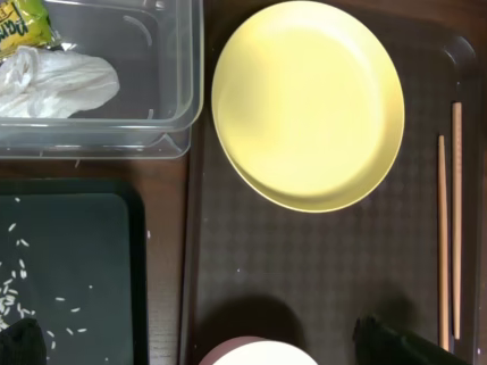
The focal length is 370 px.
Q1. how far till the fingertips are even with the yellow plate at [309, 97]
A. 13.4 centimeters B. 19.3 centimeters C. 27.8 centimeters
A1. C

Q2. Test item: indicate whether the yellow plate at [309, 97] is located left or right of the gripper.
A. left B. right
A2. B

